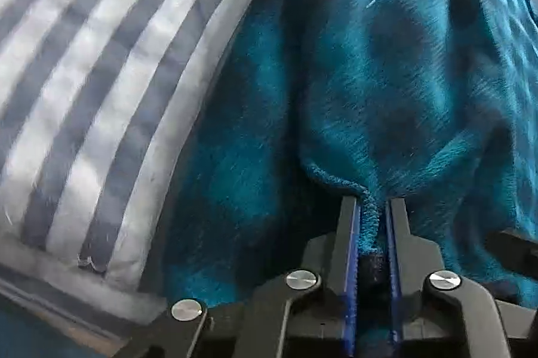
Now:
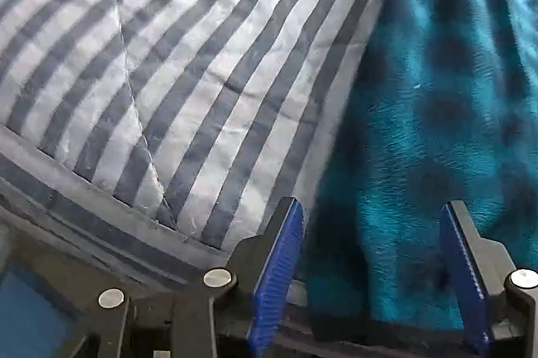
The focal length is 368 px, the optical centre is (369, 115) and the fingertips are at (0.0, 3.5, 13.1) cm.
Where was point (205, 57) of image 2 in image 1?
out of view
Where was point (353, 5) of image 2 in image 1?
out of view
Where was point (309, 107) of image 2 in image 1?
[177, 43]
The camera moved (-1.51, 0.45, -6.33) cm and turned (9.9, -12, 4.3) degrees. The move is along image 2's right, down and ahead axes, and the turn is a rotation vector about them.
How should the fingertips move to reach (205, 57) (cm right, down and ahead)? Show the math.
In image 1: out of view, so can't triangulate
Depth ≈ 18.7 cm
Right of the camera ≈ -9.1 cm
Down from the camera ≈ -3.2 cm
From the fingertips = (right, down, depth) − fingertips = (-9.1, -3.2, 18.7) − (0.0, 3.5, 13.1) = (-9.1, -6.7, 5.6) cm
Between the fingers? no
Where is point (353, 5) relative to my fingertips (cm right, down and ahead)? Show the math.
In image 1: out of view, so can't triangulate
Depth ≈ 28.1 cm
Right of the camera ≈ -1.3 cm
Down from the camera ≈ -8.7 cm
From the fingertips = (right, down, depth) − fingertips = (-1.3, -8.7, 28.1) − (0.0, 3.5, 13.1) = (-1.3, -12.2, 15.0) cm
Between the fingers? no
